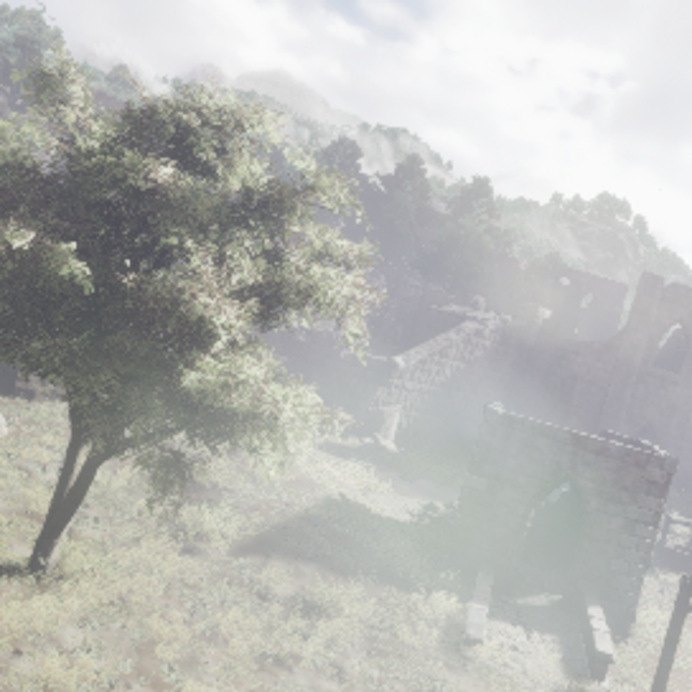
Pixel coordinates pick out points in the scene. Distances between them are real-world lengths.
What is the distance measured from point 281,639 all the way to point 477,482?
29.2 ft

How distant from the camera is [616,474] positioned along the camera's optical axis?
76.5ft

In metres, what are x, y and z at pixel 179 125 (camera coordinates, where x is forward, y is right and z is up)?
(15.17, -2.70, 3.80)

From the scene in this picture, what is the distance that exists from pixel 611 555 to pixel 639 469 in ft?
8.96

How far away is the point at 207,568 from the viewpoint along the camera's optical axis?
19.9 metres

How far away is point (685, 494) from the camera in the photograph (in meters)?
39.8

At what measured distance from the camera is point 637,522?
23.1m

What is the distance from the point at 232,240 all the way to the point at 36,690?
839 centimetres

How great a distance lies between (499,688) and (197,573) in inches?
287

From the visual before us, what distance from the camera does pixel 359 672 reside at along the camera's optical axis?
652 inches

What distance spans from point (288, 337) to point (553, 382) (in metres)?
14.4

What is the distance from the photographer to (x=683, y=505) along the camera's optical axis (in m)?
38.5

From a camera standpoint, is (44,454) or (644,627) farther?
(644,627)

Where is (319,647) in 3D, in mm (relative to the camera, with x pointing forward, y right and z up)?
(17076, -388, -6208)

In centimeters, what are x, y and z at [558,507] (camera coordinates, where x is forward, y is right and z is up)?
(2900, 793, -604)

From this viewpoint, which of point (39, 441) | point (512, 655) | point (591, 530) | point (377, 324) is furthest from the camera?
point (377, 324)

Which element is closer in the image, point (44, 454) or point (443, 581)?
point (443, 581)

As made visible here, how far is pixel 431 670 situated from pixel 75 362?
9297mm

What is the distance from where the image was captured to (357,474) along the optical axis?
30.6 meters

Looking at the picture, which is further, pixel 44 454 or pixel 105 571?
pixel 44 454

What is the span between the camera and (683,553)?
30908 mm

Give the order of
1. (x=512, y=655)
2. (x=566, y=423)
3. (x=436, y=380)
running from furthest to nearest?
(x=566, y=423) > (x=436, y=380) > (x=512, y=655)

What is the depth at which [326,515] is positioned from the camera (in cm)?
2365
